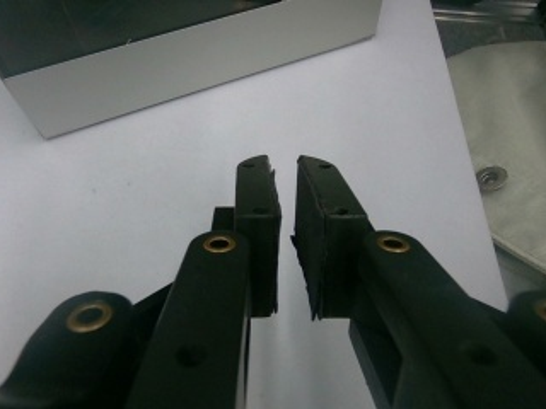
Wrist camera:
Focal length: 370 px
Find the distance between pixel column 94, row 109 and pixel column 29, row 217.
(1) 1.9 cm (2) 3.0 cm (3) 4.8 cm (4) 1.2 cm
(3)

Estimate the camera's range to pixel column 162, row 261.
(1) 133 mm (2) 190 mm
(1)

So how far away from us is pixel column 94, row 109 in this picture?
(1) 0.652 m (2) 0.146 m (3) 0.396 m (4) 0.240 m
(2)

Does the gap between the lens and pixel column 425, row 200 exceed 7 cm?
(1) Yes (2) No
(1)

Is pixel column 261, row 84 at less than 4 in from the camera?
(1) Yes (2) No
(2)

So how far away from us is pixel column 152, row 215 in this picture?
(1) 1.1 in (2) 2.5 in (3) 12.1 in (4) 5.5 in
(4)

